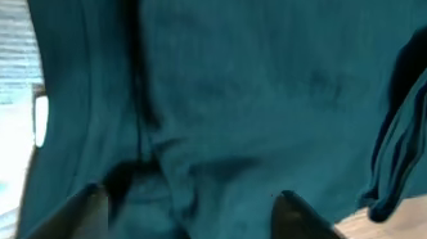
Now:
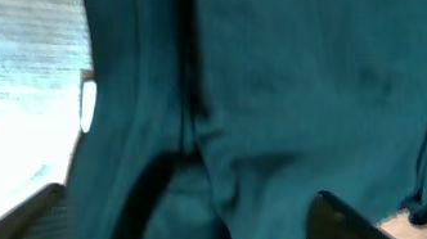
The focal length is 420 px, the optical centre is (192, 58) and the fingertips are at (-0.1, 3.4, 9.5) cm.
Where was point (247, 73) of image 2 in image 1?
[196, 82]
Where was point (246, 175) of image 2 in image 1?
[204, 181]
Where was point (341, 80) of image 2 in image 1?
[292, 85]
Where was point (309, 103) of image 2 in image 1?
[262, 107]
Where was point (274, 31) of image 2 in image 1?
[223, 38]
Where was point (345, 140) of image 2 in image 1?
[299, 141]
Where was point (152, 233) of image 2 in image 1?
out of view
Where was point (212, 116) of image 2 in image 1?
[163, 126]
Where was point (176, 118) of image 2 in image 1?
[132, 128]
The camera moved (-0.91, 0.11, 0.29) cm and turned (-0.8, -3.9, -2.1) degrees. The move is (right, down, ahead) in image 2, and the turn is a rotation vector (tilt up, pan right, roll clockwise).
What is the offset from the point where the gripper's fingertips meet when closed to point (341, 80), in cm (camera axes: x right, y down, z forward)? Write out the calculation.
Same point in image 1: (292, 85)
Lens distortion: small
Corrected for the turn = (292, 85) rotated by (0.8, 3.9, 2.1) degrees = (322, 84)
Shift in x = 322 - 341 = -19 px
Pixels from centre = 322 - 192 = 130 px
Depth = (focal length · move right - pixels from centre · move ahead) / shift = (420 · (-0.91) - 130 · 0.29) / (-19) = (-382.2 - 37.7) / (-19) = -419.9 / (-19) = 22.1 cm
Right of the camera = (x - centre x) · depth / focal length = (341 - 192) · 22.1 / 420 = 7.8 cm
Down from the camera = (y - centre y) · depth / focal length = (80 - 58) · 22.1 / 420 = 1.2 cm
From the fingertips = (right, down, depth) - fingertips = (7.8, 1.2, 22.1) - (-0.1, 3.4, 9.5) = (7.9, -2.2, 12.6) cm
Between the fingers? no
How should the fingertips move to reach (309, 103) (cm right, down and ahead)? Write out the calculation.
Same point in image 1: (262, 107)
Lens distortion: small
Corrected for the turn = (262, 107) rotated by (0.8, 3.9, 2.1) degrees = (290, 105)
Shift in x = 290 - 309 = -19 px
Pixels from centre = 290 - 192 = 98 px
Depth = (focal length · move right - pixels from centre · move ahead) / shift = (420 · (-0.91) - 98 · 0.29) / (-19) = (-382.2 - 28.42) / (-19) = -410.62 / (-19) = 21.6 cm
Right of the camera = (x - centre x) · depth / focal length = (309 - 192) · 21.6 / 420 = 6.0 cm
Down from the camera = (y - centre y) · depth / focal length = (103 - 58) · 21.6 / 420 = 2.3 cm
From the fingertips = (right, down, depth) - fingertips = (6.0, 2.3, 21.6) - (-0.1, 3.4, 9.5) = (6.1, -1.1, 12.1) cm
Between the fingers? no
